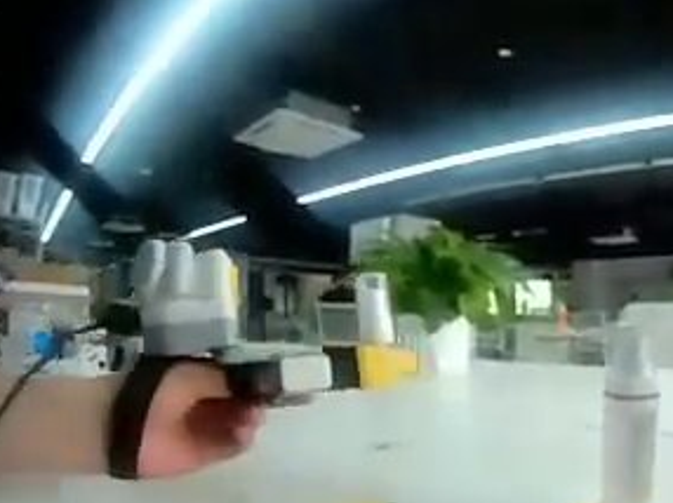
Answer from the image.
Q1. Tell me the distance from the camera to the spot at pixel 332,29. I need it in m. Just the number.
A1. 3.12

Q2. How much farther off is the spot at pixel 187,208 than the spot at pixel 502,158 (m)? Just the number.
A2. 1.51

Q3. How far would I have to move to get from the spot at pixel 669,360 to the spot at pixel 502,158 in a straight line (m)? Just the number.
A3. 3.87

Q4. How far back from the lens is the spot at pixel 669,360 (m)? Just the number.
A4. 0.99

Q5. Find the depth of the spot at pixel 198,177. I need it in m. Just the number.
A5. 5.42

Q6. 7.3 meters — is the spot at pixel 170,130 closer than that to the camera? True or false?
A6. true

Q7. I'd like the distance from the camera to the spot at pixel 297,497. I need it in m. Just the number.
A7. 0.32

